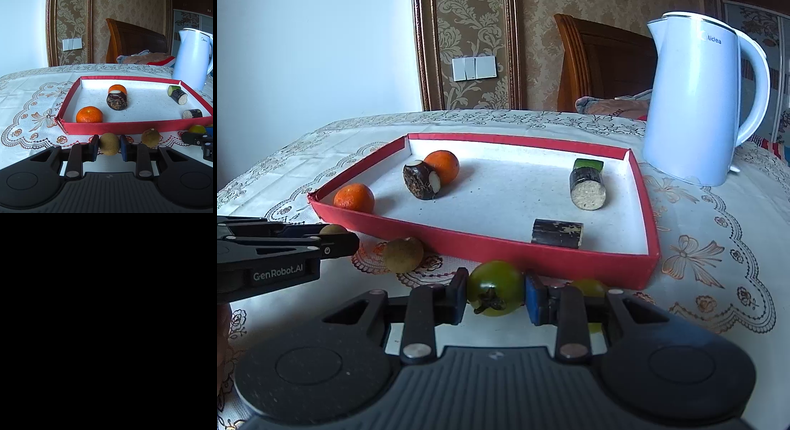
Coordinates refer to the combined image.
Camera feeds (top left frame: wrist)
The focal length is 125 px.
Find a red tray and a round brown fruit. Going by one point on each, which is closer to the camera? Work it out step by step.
Red tray: at (127, 127), depth ≈ 18.5 cm
Round brown fruit: at (109, 143), depth ≈ 13.4 cm
Depths: 13.4 < 18.5
Answer: round brown fruit
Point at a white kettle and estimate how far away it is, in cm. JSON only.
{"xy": [193, 59], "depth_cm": 34.8}
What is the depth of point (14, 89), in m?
0.346
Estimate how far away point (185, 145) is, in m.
0.175
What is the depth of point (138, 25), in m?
1.439
